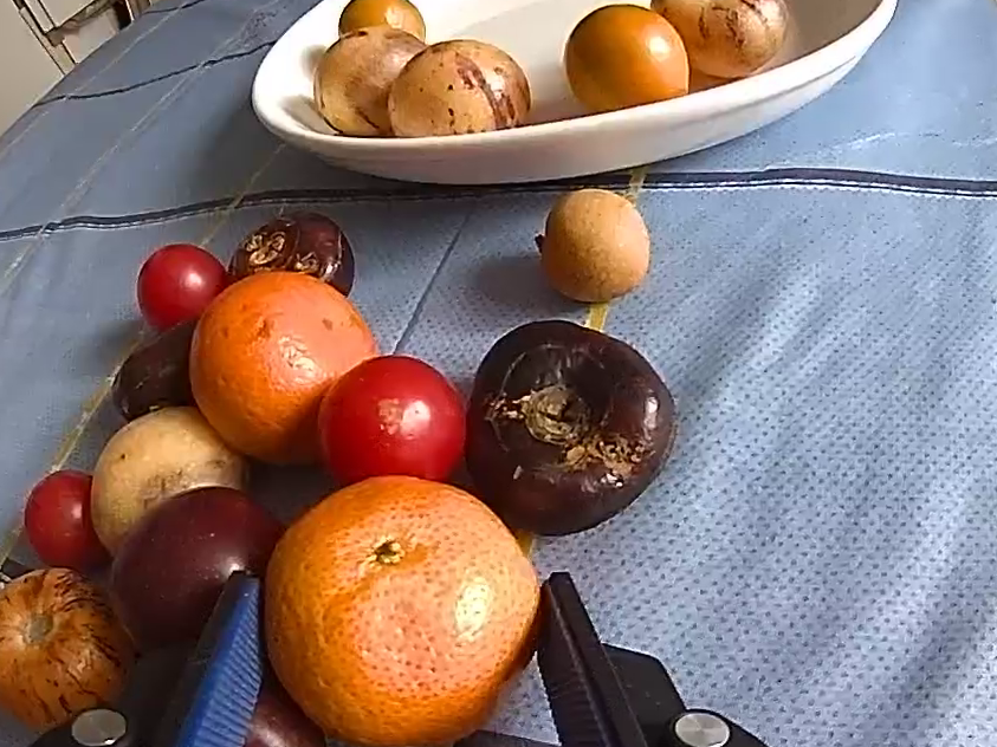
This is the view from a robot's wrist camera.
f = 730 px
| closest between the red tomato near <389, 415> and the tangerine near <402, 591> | The tangerine. |
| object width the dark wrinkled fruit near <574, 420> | 4.0 centimeters. |
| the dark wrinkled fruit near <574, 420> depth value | 13.9 centimeters. |
